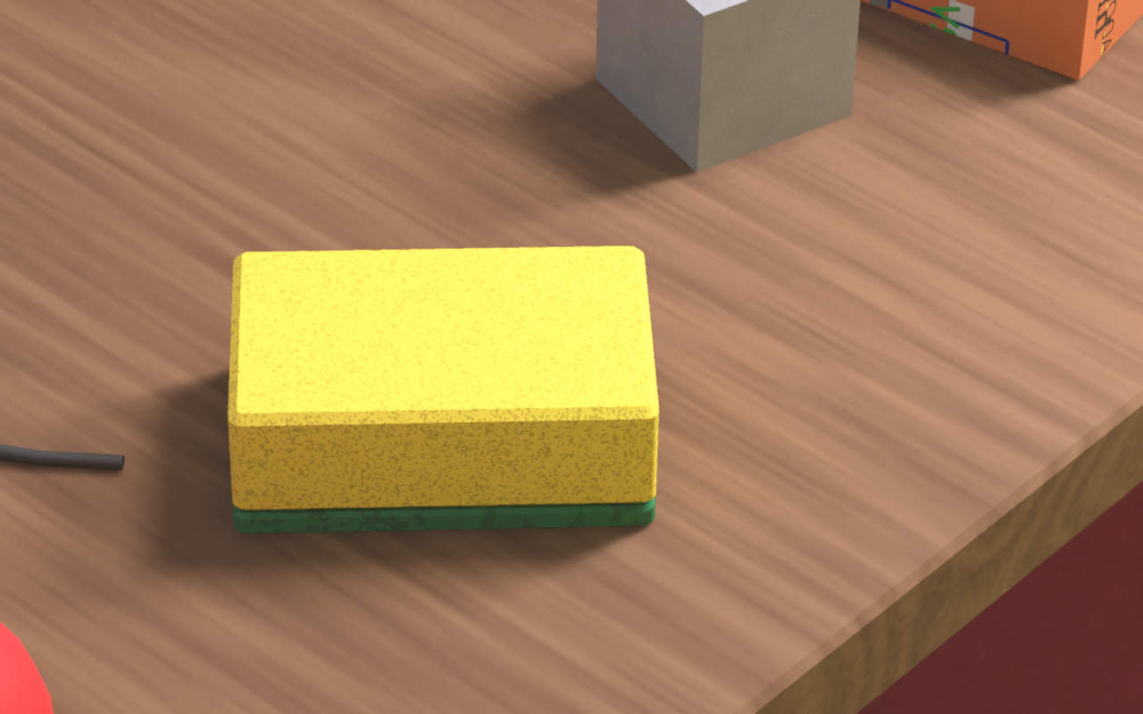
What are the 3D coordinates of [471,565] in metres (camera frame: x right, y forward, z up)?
(-0.022, 0.855, -0.045)

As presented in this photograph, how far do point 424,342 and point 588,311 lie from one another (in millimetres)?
38

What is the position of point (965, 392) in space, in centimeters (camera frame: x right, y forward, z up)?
(9.0, 90.3, -0.8)

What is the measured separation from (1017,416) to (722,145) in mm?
115

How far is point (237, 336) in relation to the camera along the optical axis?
2.829ft

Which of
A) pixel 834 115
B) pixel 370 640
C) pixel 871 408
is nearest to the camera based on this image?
pixel 370 640

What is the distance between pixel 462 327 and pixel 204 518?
2.77 inches

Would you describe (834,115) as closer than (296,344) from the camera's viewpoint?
No

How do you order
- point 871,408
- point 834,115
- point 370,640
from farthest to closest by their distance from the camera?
point 834,115, point 871,408, point 370,640

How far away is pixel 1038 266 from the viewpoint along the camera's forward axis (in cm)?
94.0

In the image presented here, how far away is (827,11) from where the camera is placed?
96.0 centimetres

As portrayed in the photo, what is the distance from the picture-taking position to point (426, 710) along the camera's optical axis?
82.0 cm

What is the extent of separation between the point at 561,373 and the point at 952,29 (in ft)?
0.680

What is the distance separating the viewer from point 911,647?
867 millimetres

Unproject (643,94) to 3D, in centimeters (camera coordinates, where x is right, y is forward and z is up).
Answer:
(1.8, 97.7, 6.5)

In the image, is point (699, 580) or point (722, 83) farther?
point (722, 83)

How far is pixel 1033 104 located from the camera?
0.991 metres

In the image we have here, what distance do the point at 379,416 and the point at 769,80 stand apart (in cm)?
17.0

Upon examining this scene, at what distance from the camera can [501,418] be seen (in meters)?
0.844

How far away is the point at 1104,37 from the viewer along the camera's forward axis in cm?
100.3

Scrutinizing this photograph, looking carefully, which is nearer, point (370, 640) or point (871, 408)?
point (370, 640)

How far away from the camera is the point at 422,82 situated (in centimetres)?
99.5

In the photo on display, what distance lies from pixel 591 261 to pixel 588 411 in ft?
0.168
